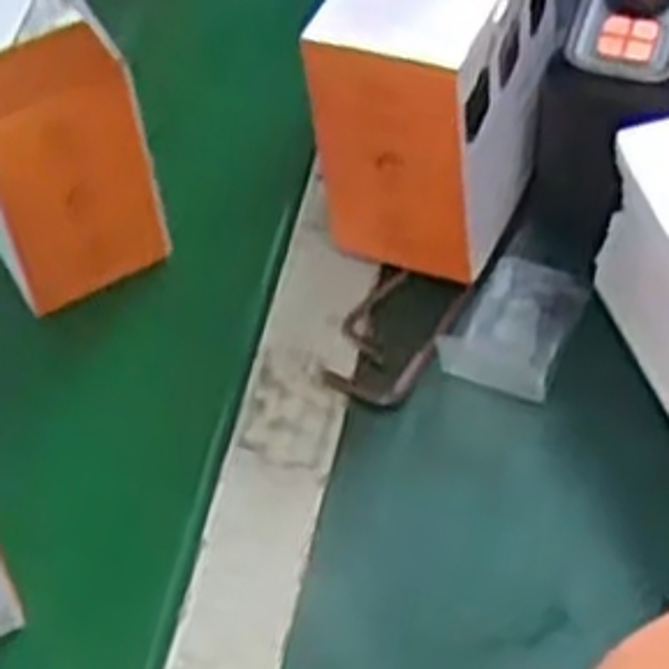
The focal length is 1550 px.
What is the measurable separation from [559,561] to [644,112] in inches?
6.51

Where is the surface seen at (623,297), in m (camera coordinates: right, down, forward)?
(0.110, -0.015, 0.597)

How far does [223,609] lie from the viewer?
1.777 feet

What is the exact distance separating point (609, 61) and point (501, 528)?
0.175 meters

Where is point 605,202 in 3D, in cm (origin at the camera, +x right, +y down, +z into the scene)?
(10.5, -5.1, 60.4)

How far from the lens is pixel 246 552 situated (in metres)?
0.554

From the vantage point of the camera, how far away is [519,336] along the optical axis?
607mm

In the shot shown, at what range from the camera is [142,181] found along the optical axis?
0.607 metres

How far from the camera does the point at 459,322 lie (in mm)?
612

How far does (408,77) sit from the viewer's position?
0.541 m

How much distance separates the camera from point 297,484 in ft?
1.874

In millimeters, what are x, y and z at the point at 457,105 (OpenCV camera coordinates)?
(43, -81, 545)

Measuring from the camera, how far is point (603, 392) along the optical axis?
0.589 metres

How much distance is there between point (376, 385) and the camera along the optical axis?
1.957 ft

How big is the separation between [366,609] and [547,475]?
0.272 ft

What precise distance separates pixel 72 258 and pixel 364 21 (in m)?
0.148

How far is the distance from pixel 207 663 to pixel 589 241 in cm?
22.6

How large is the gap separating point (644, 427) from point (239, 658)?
0.171m
